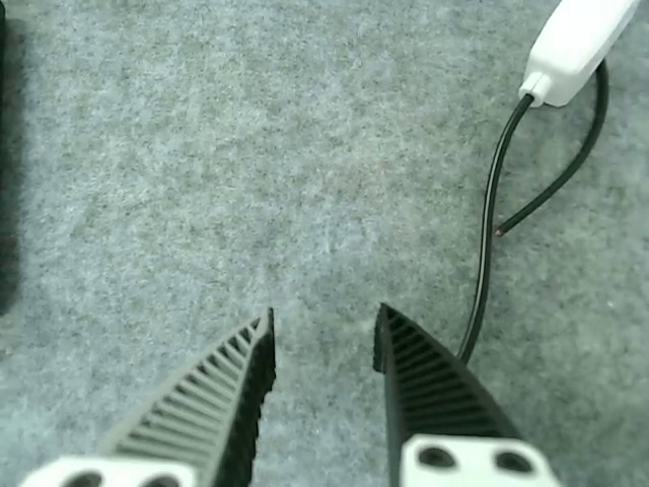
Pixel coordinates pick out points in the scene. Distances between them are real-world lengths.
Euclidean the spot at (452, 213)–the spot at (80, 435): 14.3 cm.
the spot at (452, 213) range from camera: 15.8 cm.
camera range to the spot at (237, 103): 17.1 cm.
